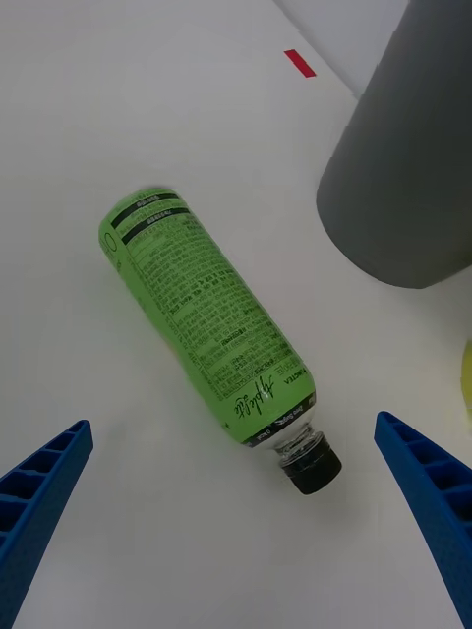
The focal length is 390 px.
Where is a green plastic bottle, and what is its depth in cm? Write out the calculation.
Pixel: (206, 324)
Endpoints: (122, 199), (327, 483)
Apparent size = √((327 - 122)² + (483 - 199)²) = 350 px
Physical size ≈ 20.2 cm
Distance from the camera = focal length · physical size / apparent size = 390 · 20.2 / 350 = 22.5 cm
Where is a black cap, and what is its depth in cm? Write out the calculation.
Pixel: (313, 472)
Endpoints: (294, 482), (335, 453)
Apparent size = √((335 - 294)² + (482 - 453)²) = 50 px
Physical size ≈ 2.9 cm
Distance from the camera = focal length · physical size / apparent size = 390 · 2.9 / 50 = 22.6 cm
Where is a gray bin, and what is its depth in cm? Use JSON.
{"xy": [414, 178], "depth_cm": 25.4}
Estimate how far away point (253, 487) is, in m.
0.24
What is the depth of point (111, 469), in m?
0.23
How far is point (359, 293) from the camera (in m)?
0.33
